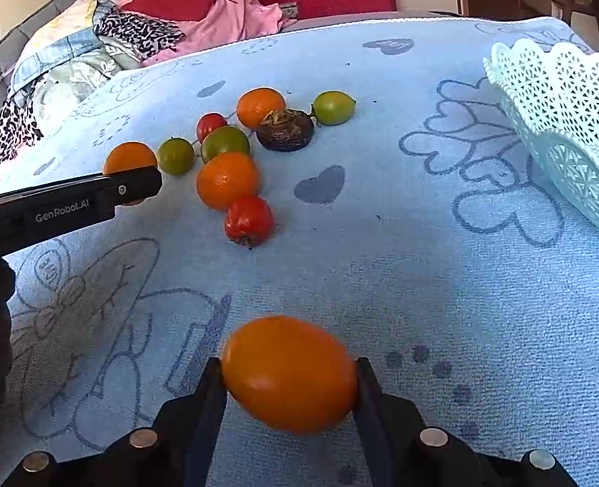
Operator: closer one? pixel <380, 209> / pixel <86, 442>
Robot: Pixel <86, 442>
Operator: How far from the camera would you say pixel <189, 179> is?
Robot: 26.8cm
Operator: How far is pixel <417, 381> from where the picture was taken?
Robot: 13.1cm
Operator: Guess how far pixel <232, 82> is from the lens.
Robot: 39.3cm
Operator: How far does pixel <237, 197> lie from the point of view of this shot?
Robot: 20.9cm
